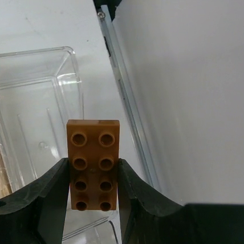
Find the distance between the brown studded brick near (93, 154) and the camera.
The depth is 134 millimetres.
